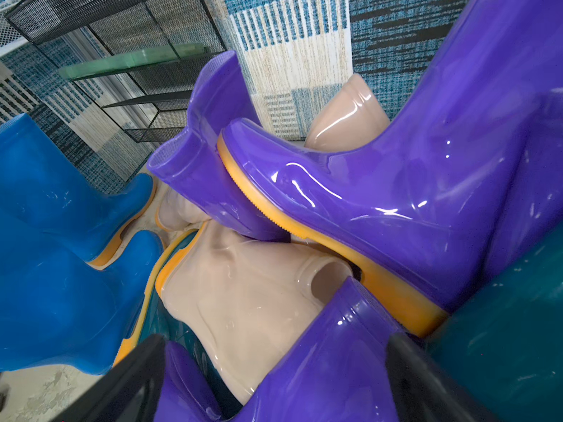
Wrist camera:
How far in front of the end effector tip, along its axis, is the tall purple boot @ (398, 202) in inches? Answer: 3.6 in.
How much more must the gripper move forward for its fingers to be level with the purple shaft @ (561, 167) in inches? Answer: 2.5 in.
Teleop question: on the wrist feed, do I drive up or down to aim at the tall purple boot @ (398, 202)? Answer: Up.
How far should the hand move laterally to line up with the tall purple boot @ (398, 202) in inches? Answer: 3.3 in to the right.
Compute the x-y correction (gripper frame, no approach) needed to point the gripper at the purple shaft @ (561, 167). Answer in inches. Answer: 5.9 in to the right and 2.0 in up.
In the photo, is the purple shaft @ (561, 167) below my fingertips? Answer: No.
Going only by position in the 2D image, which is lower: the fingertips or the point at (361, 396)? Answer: The point at (361, 396).
